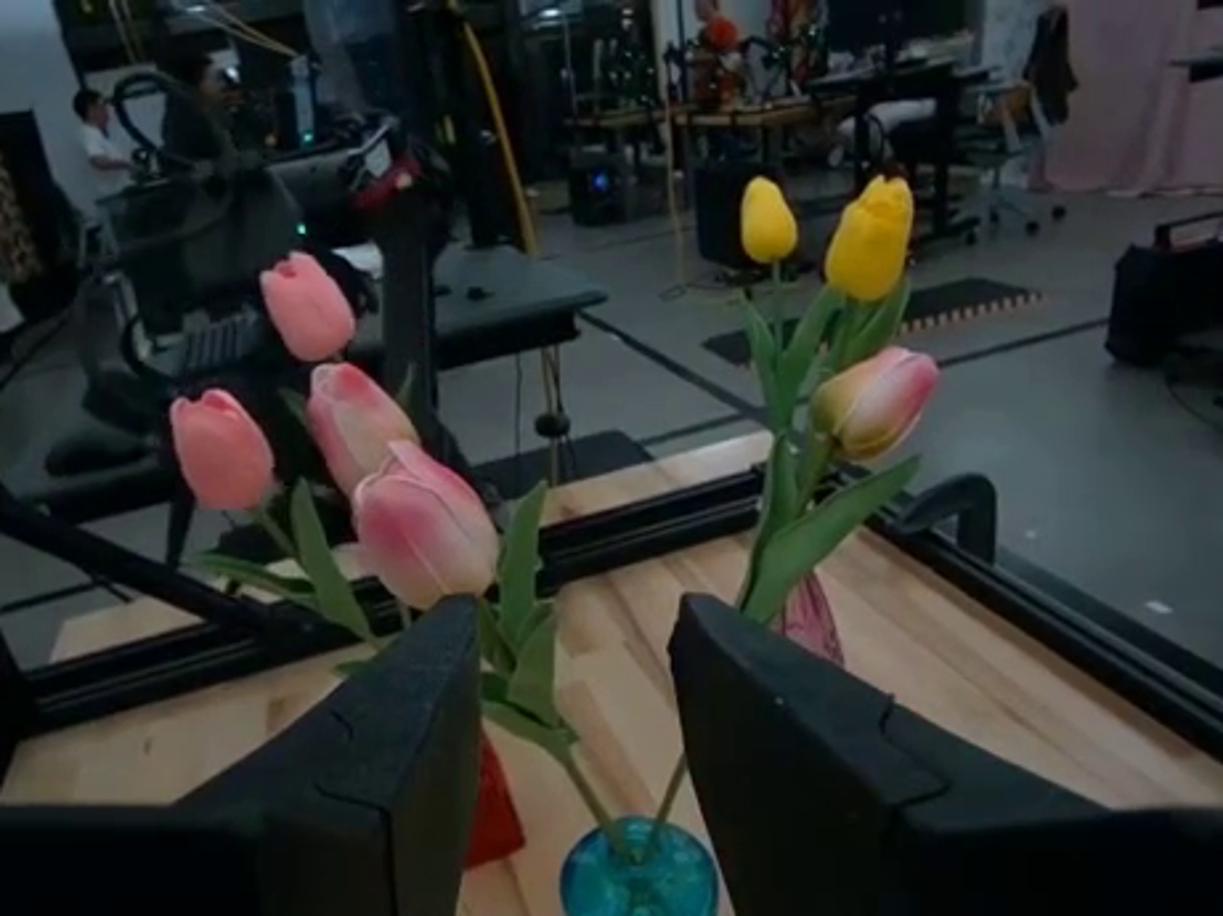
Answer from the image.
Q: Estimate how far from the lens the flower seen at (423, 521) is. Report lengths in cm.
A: 21 cm
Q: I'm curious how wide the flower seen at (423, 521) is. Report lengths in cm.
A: 4 cm
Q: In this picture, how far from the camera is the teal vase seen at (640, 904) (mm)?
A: 358 mm
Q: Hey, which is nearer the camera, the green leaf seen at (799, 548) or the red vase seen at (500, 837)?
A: The green leaf
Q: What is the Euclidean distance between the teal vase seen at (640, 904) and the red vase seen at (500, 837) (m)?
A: 0.15 m
